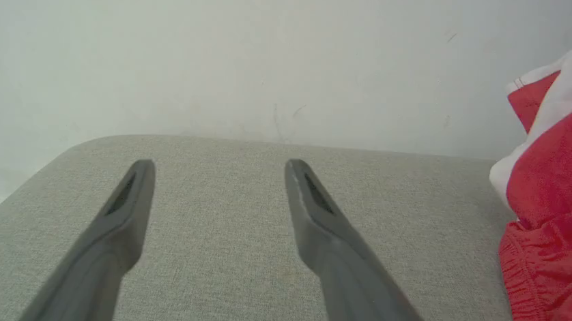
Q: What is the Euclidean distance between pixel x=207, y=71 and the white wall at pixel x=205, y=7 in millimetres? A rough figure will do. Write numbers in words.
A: ninety-eight millimetres
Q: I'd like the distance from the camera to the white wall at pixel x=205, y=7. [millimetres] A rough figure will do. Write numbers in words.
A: four hundred forty-three millimetres
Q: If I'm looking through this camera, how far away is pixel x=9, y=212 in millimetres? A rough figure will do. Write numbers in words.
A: three hundred thirteen millimetres
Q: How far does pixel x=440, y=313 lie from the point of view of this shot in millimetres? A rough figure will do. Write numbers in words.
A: two hundred thirty-five millimetres
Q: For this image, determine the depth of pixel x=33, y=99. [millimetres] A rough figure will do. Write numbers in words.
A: five hundred thirty-eight millimetres
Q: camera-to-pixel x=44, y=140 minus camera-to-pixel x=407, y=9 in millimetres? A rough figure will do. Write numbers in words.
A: one hundred forty-eight millimetres
